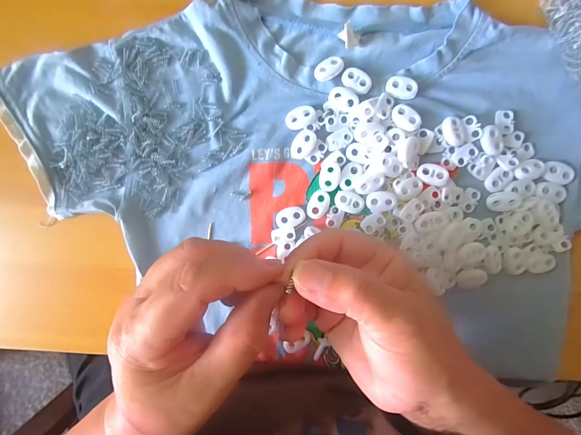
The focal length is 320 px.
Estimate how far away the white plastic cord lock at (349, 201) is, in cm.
24.3
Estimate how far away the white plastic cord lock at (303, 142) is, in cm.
24.0
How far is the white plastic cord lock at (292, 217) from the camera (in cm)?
24.7
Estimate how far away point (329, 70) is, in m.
0.23
